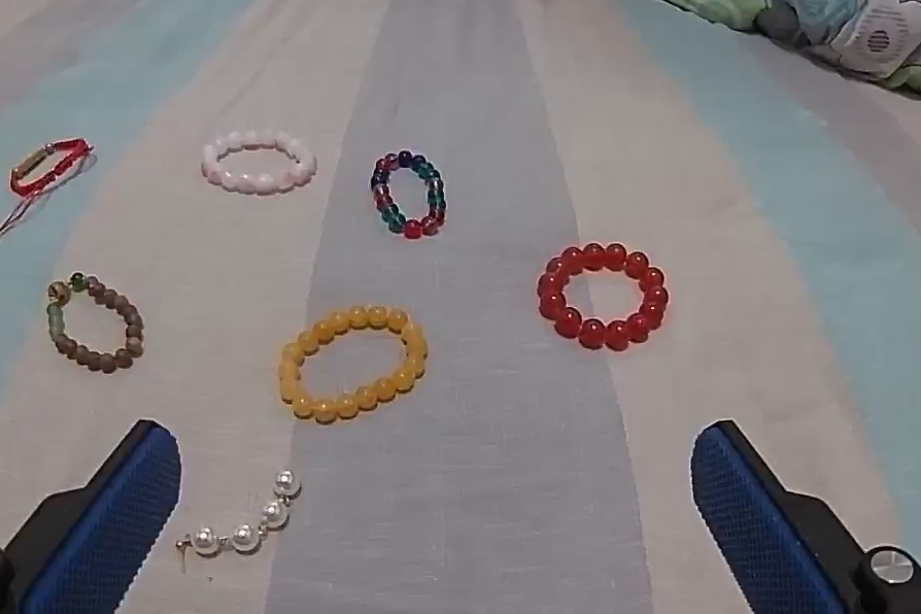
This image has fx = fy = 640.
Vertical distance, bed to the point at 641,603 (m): 0.000
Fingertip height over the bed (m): 0.123
